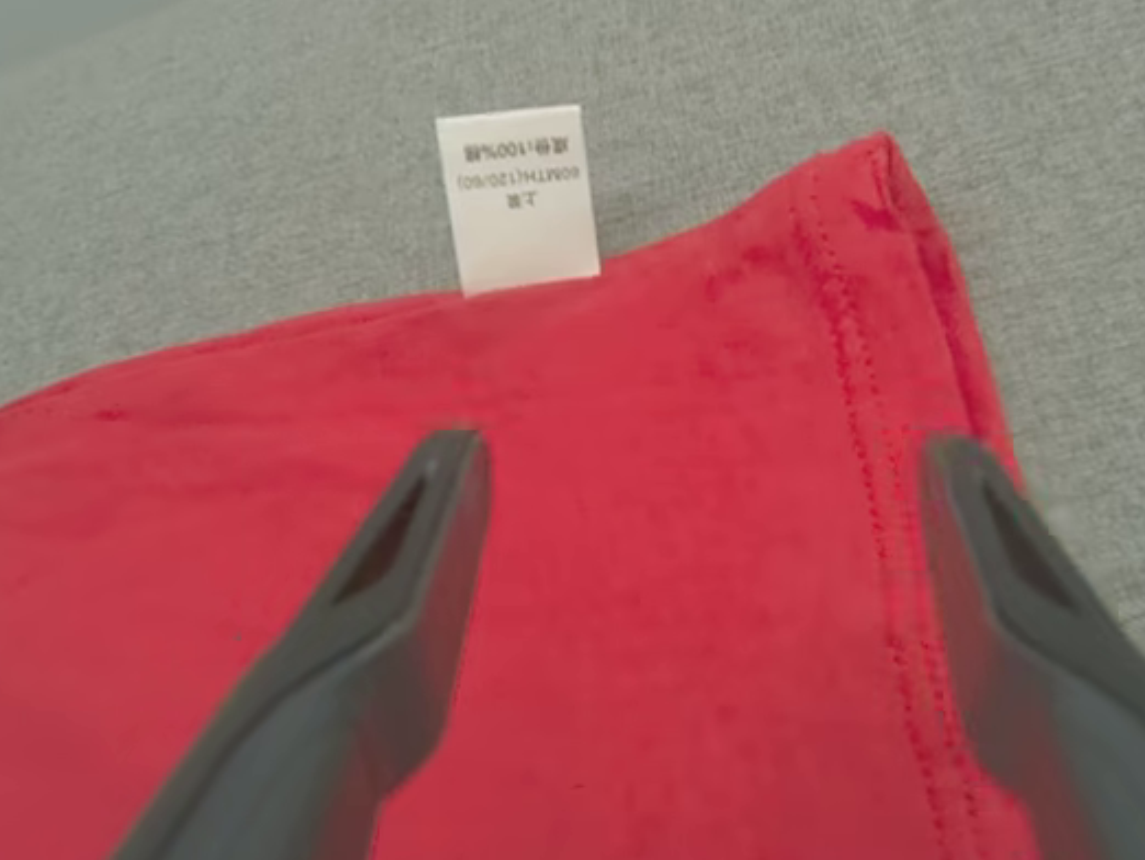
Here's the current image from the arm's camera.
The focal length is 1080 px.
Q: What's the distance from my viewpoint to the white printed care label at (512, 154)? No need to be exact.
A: roughly 19 cm
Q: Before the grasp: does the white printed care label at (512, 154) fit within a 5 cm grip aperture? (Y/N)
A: Y
